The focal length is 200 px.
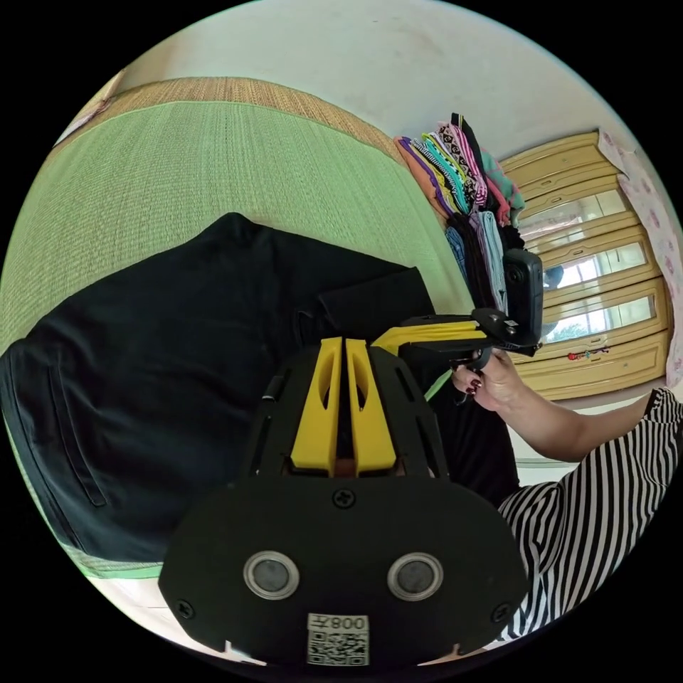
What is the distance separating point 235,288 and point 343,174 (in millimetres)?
370

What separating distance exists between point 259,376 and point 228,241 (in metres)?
0.144

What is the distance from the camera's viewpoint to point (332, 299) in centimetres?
25.0

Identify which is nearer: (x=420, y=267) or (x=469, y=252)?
(x=420, y=267)

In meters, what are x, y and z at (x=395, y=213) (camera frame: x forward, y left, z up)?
(0.432, -0.126, 0.343)

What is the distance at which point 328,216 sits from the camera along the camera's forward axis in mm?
287

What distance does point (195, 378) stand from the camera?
14.4 cm

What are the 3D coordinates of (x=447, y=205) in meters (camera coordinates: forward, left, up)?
(0.648, -0.422, 0.598)

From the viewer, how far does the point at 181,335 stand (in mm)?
141

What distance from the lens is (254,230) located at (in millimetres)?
189

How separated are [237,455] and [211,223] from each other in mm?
252

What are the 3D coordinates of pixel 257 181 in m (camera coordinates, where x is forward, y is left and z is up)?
(0.215, 0.130, 0.244)

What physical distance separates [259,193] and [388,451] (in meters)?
0.327

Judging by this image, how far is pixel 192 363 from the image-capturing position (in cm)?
14.4

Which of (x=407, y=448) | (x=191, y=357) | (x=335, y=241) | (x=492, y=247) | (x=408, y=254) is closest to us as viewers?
(x=407, y=448)

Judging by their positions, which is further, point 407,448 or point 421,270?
point 421,270

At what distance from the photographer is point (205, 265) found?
15.6 cm

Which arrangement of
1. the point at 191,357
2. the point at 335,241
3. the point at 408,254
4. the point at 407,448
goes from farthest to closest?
the point at 408,254
the point at 335,241
the point at 191,357
the point at 407,448

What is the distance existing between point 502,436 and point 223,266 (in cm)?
60.7

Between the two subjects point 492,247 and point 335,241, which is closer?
point 335,241

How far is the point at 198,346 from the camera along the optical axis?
14.9 centimetres

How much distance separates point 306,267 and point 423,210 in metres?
0.596

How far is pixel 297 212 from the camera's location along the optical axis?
0.827ft
